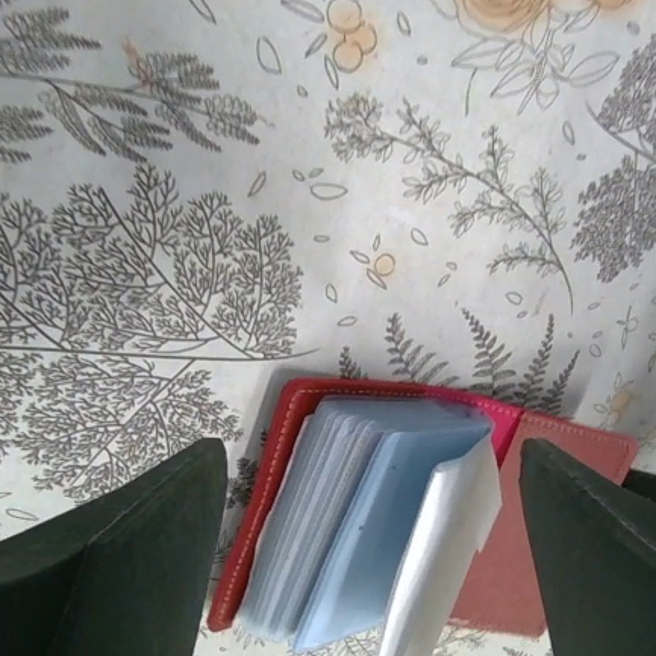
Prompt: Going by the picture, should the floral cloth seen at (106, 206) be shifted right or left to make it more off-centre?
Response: Left.

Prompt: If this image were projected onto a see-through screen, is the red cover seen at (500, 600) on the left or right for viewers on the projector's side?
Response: Right.

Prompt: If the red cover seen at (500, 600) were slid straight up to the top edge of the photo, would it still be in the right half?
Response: Yes.

